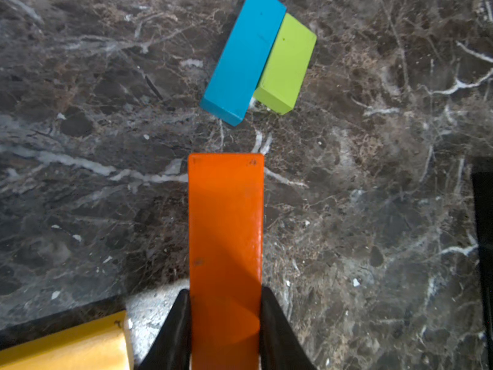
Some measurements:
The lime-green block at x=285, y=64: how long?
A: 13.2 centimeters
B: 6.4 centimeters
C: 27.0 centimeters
B
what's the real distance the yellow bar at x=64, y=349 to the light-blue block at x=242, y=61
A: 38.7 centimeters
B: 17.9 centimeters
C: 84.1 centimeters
B
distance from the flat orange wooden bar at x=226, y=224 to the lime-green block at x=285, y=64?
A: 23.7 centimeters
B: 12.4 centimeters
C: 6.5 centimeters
B
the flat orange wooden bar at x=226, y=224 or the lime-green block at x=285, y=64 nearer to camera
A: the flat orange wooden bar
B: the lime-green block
A
